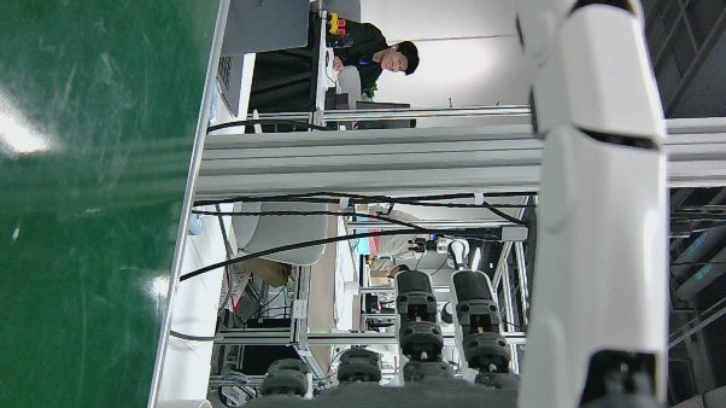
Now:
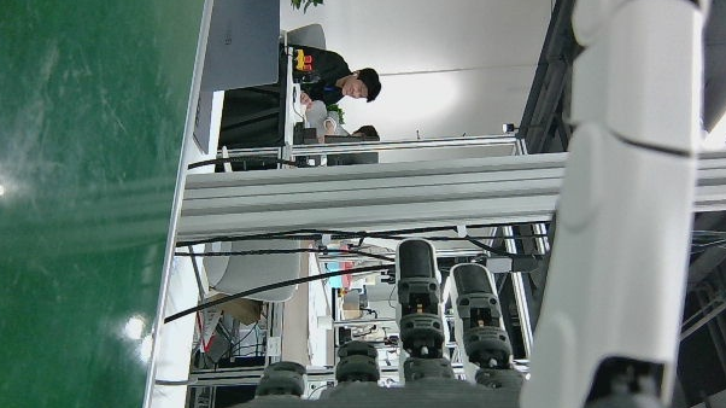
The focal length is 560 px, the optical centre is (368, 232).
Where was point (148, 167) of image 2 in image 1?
[168, 125]
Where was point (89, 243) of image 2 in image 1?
[108, 195]
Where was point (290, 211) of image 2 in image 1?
[309, 174]
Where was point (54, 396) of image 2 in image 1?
[73, 335]
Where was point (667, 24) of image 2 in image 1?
moved
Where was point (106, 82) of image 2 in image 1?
[126, 41]
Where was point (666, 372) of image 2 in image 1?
moved
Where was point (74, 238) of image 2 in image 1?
[93, 190]
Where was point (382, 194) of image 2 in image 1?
[401, 160]
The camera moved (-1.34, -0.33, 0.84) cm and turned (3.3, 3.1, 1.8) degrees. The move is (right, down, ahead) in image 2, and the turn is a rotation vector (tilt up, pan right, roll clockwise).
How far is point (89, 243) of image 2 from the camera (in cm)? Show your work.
In image 1: (108, 195)
Lens distortion: small
Corrected for the turn = (108, 195) rotated by (-3.3, -3.1, -1.8) degrees = (70, 236)
Shift in x = 70 - 89 = -19 px
Pixels from centre = 70 - 368 = -298 px
Depth = (focal length · move right - pixels from centre · move ahead) / shift = (560 · (-1.34) - (-298) · 0.84) / (-19) = (-750.4 - (-250.32)) / (-19) = -500.08 / (-19) = 26.3 cm
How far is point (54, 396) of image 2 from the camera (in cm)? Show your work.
In image 1: (73, 335)
Lens distortion: small
Corrected for the turn = (73, 335) rotated by (-3.3, -3.1, -1.8) degrees = (33, 383)
Shift in x = 33 - 54 = -21 px
Pixels from centre = 33 - 368 = -335 px
Depth = (focal length · move right - pixels from centre · move ahead) / shift = (560 · (-1.34) - (-335) · 0.84) / (-21) = (-750.4 - (-281.4)) / (-21) = -469 / (-21) = 22.3 cm
